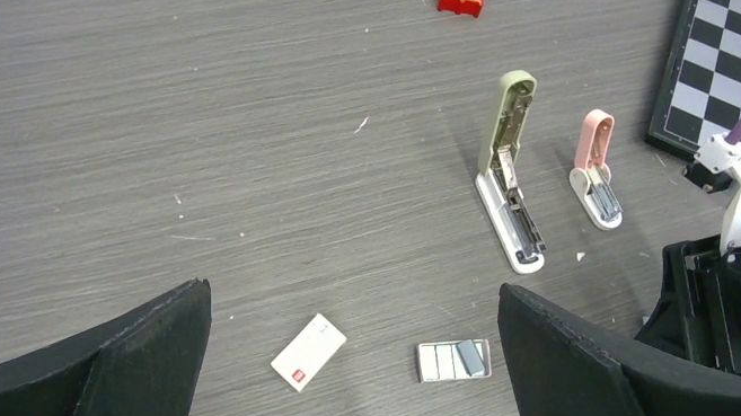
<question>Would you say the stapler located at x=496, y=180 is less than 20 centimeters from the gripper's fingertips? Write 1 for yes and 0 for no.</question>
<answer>0</answer>
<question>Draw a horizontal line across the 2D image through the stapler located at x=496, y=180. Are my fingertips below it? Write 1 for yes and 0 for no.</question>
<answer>1</answer>
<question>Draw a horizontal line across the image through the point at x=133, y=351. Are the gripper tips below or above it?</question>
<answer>above</answer>
